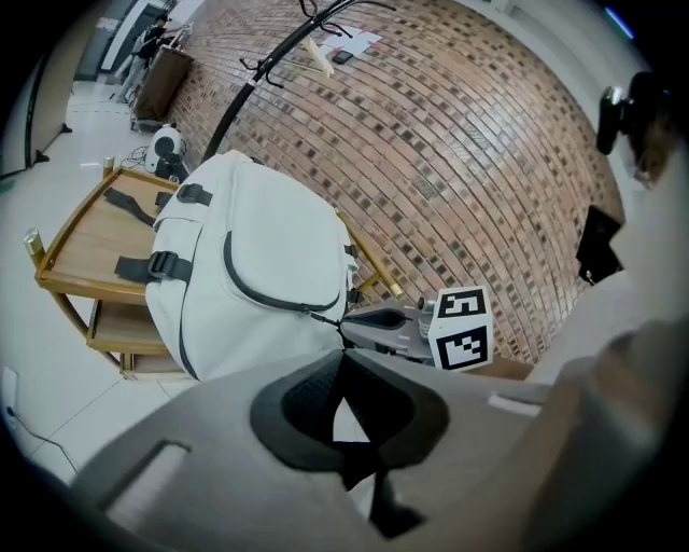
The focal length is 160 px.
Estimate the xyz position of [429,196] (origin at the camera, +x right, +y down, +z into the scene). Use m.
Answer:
(0.374, -0.332, 0.631)

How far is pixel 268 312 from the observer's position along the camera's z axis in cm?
22.8

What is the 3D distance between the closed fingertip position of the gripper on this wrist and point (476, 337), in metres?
0.121

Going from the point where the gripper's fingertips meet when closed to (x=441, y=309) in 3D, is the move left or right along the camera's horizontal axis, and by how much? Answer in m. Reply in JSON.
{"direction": "right", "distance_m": 0.102}

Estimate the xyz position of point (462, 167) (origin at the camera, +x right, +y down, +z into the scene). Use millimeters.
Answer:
(517, -457, 545)

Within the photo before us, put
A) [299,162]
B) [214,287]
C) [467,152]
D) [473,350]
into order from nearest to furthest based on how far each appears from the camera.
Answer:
[473,350] → [214,287] → [467,152] → [299,162]

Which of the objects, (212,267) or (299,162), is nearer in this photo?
(212,267)

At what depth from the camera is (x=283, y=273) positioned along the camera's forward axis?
0.245 metres

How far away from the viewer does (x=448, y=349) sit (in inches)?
5.47

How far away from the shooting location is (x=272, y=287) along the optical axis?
0.225 meters

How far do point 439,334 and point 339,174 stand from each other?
0.783 meters

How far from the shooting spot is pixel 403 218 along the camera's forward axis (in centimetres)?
69.5

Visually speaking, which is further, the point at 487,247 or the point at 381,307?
the point at 487,247

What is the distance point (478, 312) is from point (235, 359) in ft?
1.017

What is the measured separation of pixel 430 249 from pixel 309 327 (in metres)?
0.651

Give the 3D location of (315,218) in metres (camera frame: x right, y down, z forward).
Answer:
(-0.061, -0.117, 0.343)

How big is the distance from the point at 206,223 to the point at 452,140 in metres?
0.904

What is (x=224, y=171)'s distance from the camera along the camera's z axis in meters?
0.219

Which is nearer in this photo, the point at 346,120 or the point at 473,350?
the point at 473,350

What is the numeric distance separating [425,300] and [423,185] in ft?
2.112

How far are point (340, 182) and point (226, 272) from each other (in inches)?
27.48

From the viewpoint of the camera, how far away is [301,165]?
73.8cm

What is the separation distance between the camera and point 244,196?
8.86 inches

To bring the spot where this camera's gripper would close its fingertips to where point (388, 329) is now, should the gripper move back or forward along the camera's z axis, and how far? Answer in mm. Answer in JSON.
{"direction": "forward", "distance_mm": 94}

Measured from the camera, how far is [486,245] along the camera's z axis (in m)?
0.611

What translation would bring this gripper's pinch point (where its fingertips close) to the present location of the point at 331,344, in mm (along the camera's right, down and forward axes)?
(-38, 115, 251)

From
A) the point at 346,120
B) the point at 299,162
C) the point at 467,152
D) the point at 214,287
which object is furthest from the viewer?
the point at 299,162
